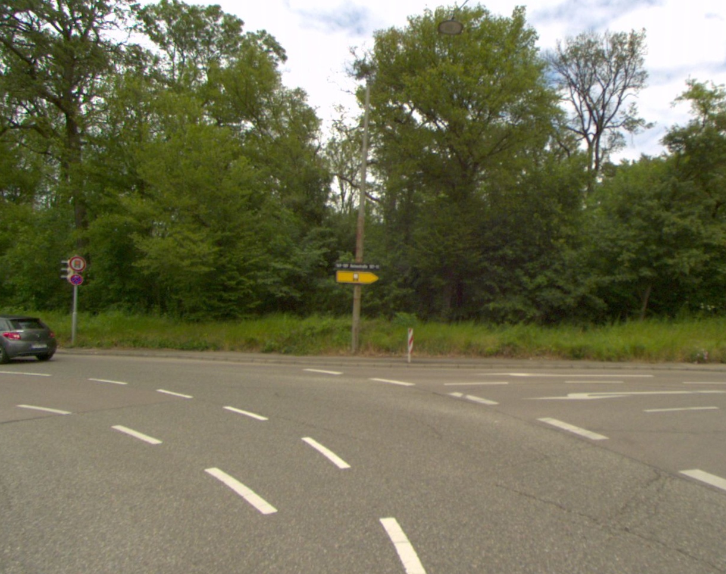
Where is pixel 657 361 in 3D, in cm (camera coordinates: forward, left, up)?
(1662, -982, -246)

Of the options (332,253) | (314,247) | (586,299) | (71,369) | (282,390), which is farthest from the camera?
(332,253)

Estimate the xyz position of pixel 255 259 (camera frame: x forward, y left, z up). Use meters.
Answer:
(24.16, 4.36, 1.10)

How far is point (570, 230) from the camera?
2165 centimetres

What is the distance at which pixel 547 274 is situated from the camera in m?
21.4

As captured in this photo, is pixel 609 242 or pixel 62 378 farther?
pixel 609 242

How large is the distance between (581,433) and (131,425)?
22.4ft

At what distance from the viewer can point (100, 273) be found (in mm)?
29565

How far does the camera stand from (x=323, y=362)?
17.3 meters

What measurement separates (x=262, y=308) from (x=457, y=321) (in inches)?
360

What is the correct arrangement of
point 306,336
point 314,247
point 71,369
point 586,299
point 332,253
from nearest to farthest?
1. point 71,369
2. point 306,336
3. point 586,299
4. point 314,247
5. point 332,253

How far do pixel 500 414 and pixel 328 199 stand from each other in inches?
784

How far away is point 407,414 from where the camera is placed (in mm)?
9202

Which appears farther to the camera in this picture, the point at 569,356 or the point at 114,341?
the point at 114,341

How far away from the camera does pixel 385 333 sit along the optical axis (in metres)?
19.5

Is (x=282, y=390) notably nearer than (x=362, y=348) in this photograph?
Yes

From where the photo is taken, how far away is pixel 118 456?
6891 mm

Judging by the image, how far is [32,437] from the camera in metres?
8.15

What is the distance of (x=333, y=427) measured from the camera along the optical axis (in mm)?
8238

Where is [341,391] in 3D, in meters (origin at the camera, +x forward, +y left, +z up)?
(11.95, 0.38, -2.32)

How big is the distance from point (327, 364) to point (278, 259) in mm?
8600

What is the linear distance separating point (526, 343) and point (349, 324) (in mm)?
6256

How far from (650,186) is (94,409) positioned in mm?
20220
